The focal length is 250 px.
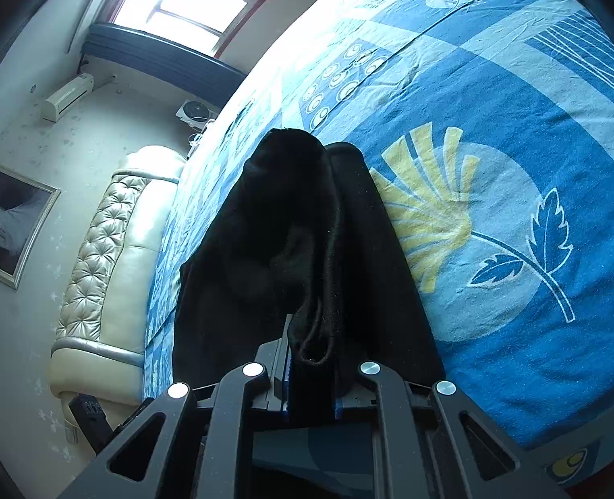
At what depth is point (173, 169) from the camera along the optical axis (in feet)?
5.382

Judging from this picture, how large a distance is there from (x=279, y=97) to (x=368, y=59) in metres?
0.249

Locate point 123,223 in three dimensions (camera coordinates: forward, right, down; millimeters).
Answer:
(1226, -1143, -171)

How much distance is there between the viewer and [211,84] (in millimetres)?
2292

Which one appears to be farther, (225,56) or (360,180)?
(225,56)

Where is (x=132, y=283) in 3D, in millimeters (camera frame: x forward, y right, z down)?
(1061, -923, 168)

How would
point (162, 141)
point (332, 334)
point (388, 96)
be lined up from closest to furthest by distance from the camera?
point (332, 334) < point (388, 96) < point (162, 141)

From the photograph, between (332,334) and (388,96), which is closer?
(332,334)

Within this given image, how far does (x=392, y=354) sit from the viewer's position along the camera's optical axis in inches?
3.82

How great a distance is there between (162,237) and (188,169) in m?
0.486

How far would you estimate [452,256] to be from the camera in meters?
0.102

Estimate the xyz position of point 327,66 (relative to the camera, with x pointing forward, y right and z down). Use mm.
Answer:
(289, 28, -269)

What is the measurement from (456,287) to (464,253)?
0.054ft

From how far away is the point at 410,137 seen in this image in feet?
0.463

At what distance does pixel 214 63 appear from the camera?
207.7 cm

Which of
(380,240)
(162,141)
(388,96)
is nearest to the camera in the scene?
(380,240)

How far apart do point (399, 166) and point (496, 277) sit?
3.63 inches

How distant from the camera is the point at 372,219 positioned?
0.127 meters

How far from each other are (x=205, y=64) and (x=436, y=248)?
10.227 ft

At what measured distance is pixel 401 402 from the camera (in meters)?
0.057

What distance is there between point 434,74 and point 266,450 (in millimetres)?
324

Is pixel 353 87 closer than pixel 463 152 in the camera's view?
No

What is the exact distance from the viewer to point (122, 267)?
1.075m
